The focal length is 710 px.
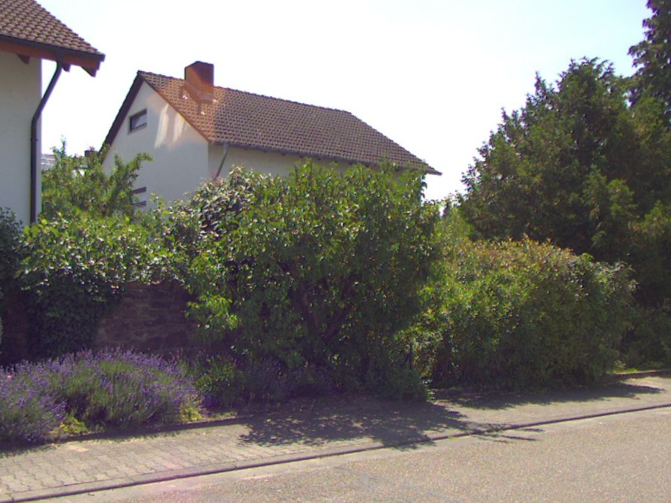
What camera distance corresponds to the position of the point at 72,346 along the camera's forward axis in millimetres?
8853

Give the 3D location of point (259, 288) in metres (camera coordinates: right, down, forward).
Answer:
(-1.09, 0.50, 9.95)

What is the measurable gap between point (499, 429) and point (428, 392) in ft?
6.42

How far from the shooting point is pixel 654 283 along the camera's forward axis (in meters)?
18.5

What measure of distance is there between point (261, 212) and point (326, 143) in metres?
15.1

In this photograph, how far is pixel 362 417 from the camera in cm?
858

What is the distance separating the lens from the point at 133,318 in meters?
9.55

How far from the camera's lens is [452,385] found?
11029 mm

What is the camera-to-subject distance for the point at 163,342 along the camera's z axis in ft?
32.5

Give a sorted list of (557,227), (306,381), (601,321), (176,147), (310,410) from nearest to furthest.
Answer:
(310,410) → (306,381) → (601,321) → (557,227) → (176,147)

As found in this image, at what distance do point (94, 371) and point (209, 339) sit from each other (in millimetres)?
2891

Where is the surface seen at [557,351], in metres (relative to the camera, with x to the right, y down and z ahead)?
(3.59, 1.60, 12.51)

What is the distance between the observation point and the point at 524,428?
8777mm

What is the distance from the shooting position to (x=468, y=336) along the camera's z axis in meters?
11.1

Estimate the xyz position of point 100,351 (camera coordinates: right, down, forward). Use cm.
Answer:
(-269, 110, 778)

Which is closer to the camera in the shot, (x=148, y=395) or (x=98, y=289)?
(x=148, y=395)

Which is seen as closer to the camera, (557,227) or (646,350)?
(646,350)

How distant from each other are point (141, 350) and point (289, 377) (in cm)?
206

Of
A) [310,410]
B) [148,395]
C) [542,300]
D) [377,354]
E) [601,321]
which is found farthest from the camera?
[601,321]

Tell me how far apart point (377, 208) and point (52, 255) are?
4.22 m

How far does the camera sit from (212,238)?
36.9 ft

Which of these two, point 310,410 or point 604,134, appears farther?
point 604,134

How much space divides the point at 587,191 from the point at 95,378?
538 inches
